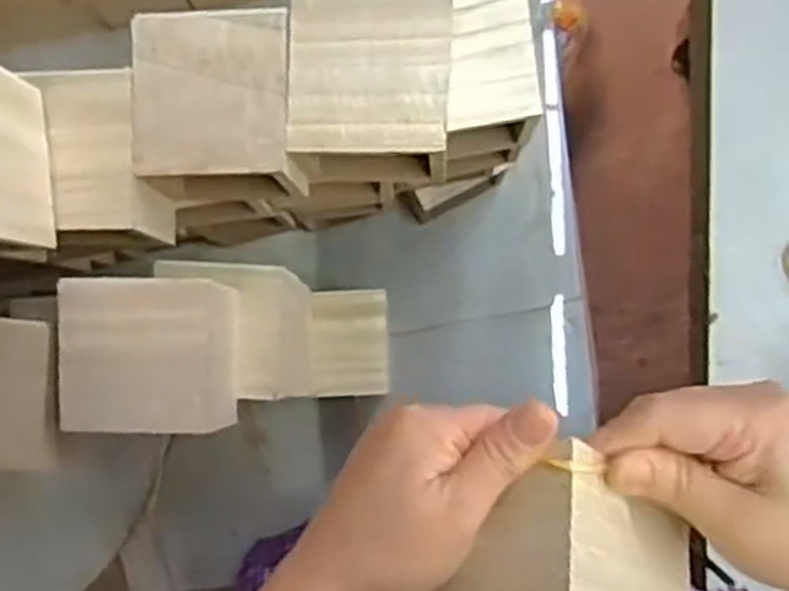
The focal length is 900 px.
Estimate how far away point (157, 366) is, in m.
0.523
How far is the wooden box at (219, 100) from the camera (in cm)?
56.5
